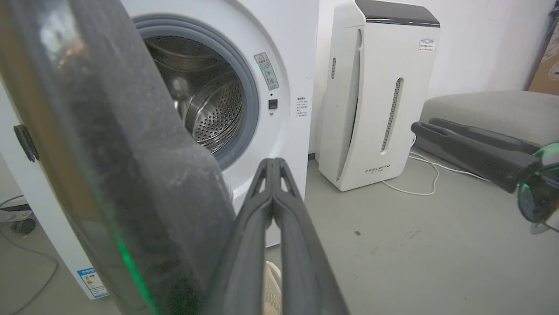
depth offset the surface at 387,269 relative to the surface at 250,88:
175 mm
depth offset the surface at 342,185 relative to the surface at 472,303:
418 mm
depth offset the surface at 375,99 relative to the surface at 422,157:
-436 mm
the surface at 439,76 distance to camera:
1214 mm
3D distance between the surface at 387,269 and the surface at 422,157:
836 mm
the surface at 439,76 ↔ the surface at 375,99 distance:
780 mm
